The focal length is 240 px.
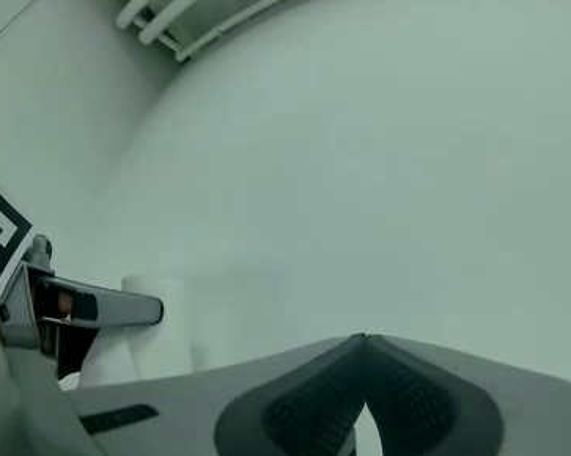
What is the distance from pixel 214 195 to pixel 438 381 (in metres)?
0.430

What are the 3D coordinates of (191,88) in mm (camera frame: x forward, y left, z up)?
(967, 440, 585)

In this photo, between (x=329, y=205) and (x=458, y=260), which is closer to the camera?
(x=458, y=260)

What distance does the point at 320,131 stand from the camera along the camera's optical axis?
34.8cm

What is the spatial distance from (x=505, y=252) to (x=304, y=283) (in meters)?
0.205

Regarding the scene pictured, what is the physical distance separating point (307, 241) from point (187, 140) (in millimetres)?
539

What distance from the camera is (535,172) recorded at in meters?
0.146

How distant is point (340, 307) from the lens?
0.736ft

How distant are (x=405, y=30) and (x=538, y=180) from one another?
17.12 inches

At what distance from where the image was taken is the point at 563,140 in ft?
0.429

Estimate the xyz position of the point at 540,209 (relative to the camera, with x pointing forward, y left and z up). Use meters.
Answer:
(0.135, -0.229, 0.014)

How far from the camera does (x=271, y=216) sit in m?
0.330

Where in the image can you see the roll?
(156, 290)

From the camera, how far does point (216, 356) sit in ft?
0.973

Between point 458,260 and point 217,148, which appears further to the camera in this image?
point 217,148

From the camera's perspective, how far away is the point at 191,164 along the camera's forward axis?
1.833ft

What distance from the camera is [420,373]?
0.200ft
